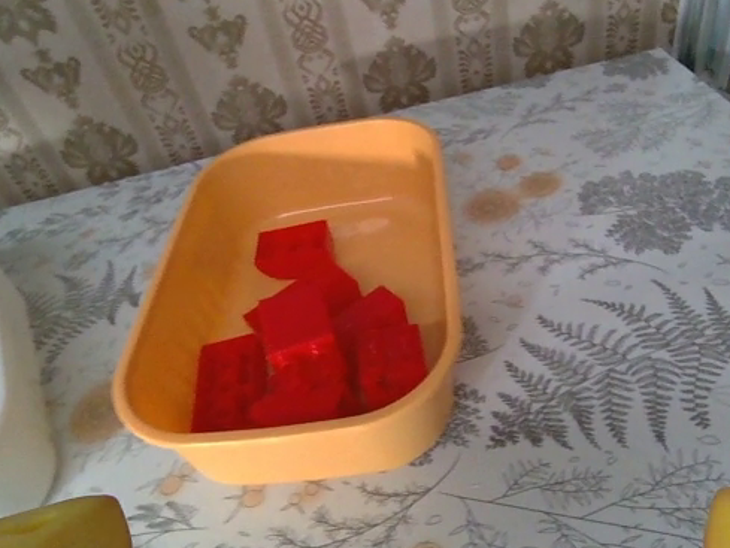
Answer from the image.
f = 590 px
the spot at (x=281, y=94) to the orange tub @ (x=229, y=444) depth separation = 30.3 cm
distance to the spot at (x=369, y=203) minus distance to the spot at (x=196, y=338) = 8.9 cm
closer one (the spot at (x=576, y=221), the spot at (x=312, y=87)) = the spot at (x=576, y=221)
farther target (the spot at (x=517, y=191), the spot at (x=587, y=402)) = the spot at (x=517, y=191)
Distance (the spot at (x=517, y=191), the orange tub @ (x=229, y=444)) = 27.8 cm
